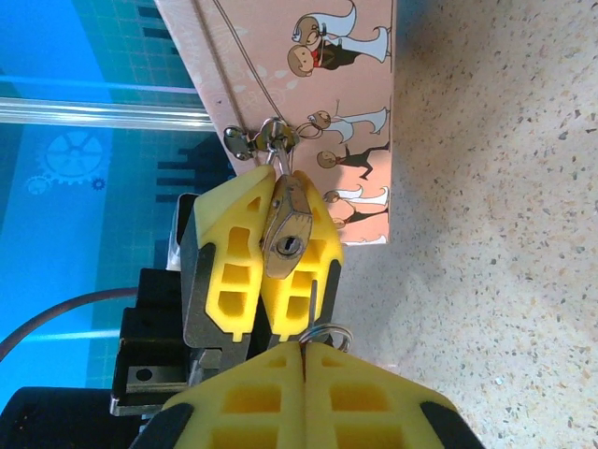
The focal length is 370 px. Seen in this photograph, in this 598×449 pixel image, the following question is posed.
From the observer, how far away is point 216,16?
137 mm

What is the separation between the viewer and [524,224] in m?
0.175

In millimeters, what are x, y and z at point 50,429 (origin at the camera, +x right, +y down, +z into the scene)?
(-118, 95, 172)

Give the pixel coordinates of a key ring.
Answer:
(322, 330)

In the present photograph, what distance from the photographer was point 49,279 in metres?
0.726

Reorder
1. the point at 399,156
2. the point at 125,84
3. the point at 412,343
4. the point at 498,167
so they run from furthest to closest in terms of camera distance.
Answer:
the point at 125,84, the point at 399,156, the point at 412,343, the point at 498,167

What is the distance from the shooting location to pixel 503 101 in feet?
0.618

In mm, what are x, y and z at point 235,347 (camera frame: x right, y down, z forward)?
(-24, 45, 139)

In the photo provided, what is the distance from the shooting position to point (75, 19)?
65.4 centimetres

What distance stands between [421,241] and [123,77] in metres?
0.776

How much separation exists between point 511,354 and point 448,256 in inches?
2.77

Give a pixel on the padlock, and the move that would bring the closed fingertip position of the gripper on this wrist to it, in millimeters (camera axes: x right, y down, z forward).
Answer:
(285,229), offset (-6, -34, 31)

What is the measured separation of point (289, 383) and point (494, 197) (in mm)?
170

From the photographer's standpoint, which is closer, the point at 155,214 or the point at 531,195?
the point at 531,195

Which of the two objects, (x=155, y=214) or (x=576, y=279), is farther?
(x=155, y=214)

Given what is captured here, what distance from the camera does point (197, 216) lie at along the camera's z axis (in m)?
0.139

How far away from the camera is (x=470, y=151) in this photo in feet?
0.703

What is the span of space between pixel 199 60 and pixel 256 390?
13.2 cm

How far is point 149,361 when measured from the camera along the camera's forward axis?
0.497 ft
